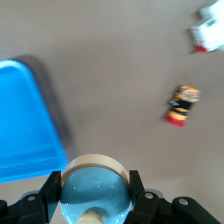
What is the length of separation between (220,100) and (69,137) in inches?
12.79

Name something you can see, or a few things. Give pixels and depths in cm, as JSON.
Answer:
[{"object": "bell", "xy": [94, 187], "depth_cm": 13.2}]

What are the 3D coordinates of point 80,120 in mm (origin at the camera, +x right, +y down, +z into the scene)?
(-69, 18, 388)

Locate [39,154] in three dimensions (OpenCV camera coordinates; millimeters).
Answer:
(-172, 102, 424)

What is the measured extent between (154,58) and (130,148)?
203mm

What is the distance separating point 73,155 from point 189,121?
0.273 meters

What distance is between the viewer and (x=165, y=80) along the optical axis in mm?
350

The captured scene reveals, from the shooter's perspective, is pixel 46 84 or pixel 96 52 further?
pixel 46 84

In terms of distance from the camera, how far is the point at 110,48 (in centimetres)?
32.5

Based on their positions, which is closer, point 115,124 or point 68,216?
point 68,216

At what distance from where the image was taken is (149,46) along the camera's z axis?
324 mm

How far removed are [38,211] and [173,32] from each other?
324 mm

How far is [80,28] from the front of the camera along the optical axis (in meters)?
0.311

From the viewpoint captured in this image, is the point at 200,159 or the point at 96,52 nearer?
the point at 96,52

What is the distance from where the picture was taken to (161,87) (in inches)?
14.00

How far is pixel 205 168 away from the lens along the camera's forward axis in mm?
443

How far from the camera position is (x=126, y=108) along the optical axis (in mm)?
376

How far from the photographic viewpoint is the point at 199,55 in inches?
12.97
